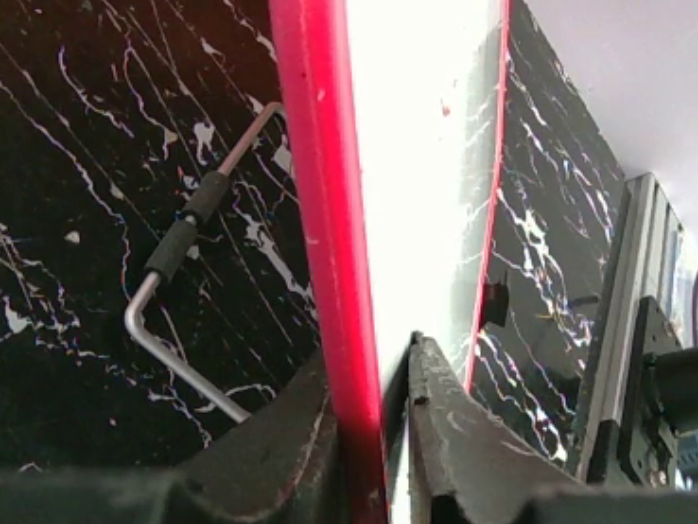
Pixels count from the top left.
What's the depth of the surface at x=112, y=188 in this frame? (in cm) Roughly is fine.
Somewhere near 27 centimeters.
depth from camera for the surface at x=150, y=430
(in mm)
It's about 251 millimeters away.
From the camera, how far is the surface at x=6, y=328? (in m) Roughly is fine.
About 0.23 meters from the camera.
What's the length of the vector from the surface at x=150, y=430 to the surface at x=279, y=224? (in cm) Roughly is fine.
Close to 11 centimeters.
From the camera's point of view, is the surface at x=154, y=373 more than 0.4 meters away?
no
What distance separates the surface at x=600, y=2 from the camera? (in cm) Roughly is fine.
Maybe 70 centimeters.
